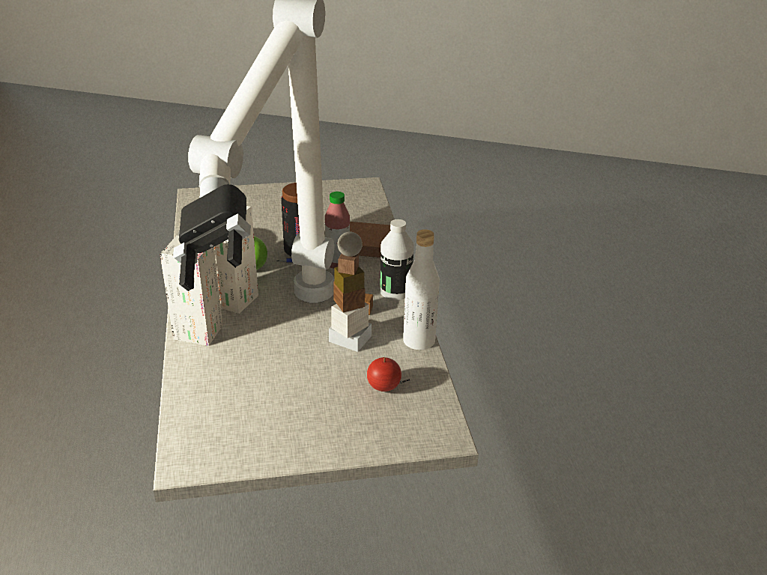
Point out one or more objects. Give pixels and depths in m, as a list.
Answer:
- ball (350, 244): 1.395 m
- bottle (422, 296): 1.445 m

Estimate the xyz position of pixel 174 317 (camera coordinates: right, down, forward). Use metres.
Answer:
(-0.379, 0.055, 1.491)

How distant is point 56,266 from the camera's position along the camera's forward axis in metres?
2.917

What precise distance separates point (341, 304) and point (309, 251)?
16.5 cm

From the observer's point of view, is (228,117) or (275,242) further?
(275,242)

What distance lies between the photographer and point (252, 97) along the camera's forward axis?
129.5cm

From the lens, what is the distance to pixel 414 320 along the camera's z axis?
1.478 meters

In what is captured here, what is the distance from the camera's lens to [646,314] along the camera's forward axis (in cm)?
275.6

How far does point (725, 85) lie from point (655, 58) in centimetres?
31.4

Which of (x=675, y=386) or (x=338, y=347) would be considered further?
(x=675, y=386)

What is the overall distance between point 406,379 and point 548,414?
102.3cm

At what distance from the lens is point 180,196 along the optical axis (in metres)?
1.978

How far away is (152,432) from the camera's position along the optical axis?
7.382 ft

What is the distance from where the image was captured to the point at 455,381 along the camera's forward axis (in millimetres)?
2452

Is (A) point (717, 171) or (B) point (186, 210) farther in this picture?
(A) point (717, 171)

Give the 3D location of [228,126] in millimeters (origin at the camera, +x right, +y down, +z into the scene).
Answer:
(-244, -255, 1294)

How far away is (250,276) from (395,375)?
0.385 metres

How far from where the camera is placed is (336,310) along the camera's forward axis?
58.03 inches
